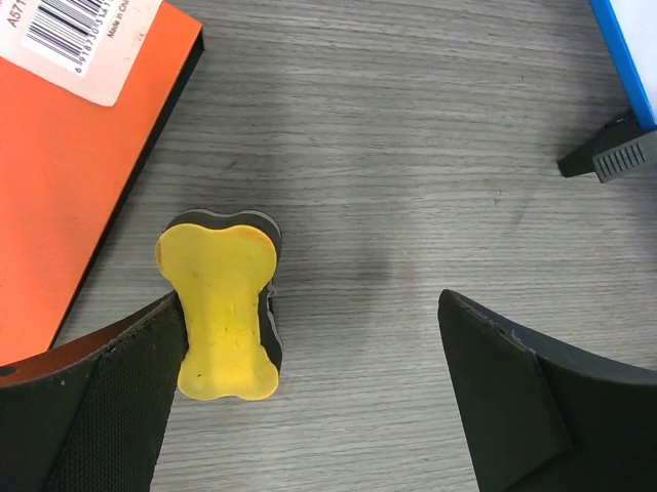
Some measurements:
Q: Can you see whether the yellow eraser at (223, 309) or the spot at (15, 391) is farther from the camera? Tell me briefly.
A: The yellow eraser at (223, 309) is deeper.
Q: Can you see whether the spot at (409, 317) or the orange board at (62, 154) is farther from the camera? Tell me briefly.
A: The spot at (409, 317) is deeper.
Q: Can you see whether the black feet at (611, 156) or the spot at (53, 209) is farther from the camera? Tell me briefly.
A: The black feet at (611, 156) is deeper.
